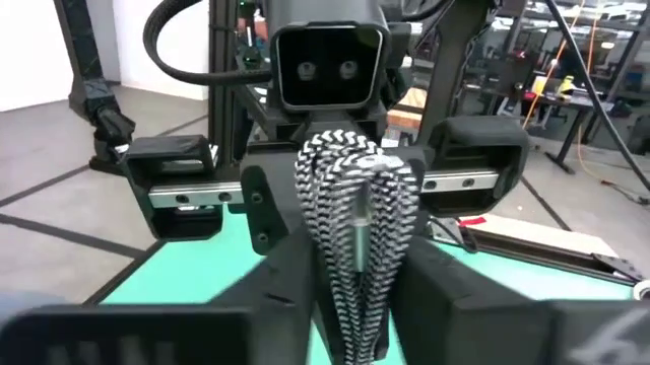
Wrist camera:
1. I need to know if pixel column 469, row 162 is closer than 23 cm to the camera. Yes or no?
Yes.
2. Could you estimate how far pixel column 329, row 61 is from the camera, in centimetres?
13.9 cm.
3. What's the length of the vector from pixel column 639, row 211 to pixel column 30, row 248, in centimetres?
426.6 cm.
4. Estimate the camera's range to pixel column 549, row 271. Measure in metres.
0.523 m.
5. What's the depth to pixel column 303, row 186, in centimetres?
9.2 cm.
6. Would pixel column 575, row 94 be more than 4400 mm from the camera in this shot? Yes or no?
No.
